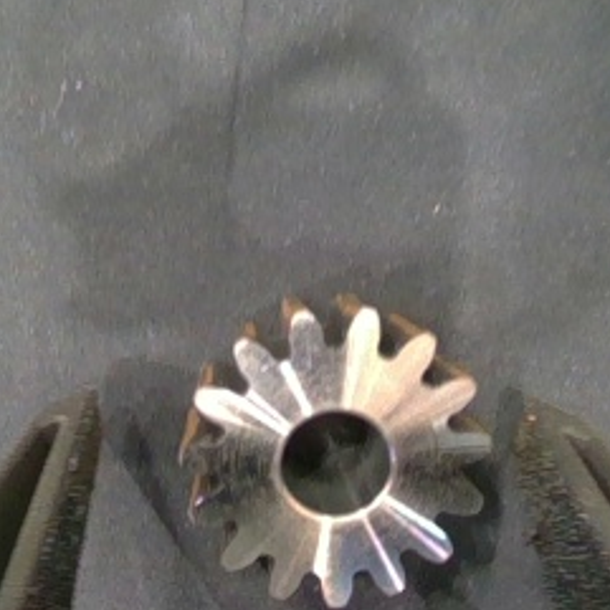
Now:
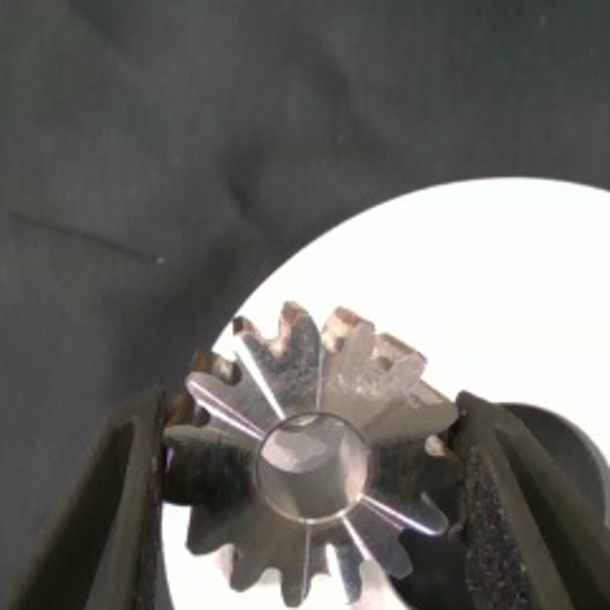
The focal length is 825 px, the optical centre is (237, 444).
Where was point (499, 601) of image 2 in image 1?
on the gripper
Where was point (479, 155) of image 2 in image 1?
out of view
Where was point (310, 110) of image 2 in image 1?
out of view
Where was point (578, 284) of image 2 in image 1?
out of view
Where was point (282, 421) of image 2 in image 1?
moved
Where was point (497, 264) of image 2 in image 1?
out of view
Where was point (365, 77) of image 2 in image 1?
out of view
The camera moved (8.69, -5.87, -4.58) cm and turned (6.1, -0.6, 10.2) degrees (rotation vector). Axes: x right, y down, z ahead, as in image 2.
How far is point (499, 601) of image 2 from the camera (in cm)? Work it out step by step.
Match in image 1: it moves with the camera, so can't triangulate
Estimated depth ≈ 10.0 cm
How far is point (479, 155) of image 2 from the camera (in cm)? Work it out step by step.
Match in image 1: out of view, so can't triangulate
Estimated depth ≈ 16.4 cm
